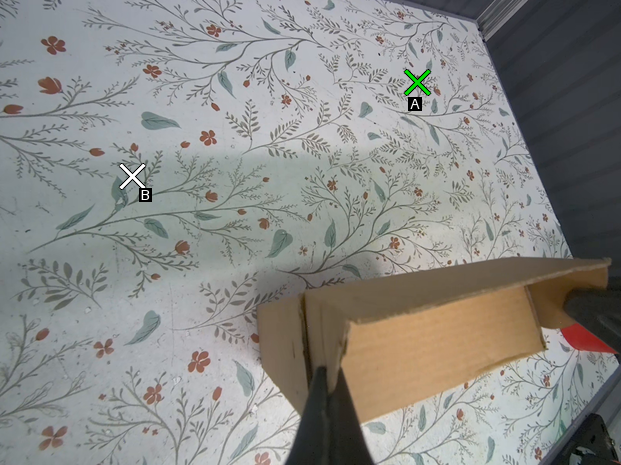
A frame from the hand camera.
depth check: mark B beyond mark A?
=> No.
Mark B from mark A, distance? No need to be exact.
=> Roughly 0.43 m.
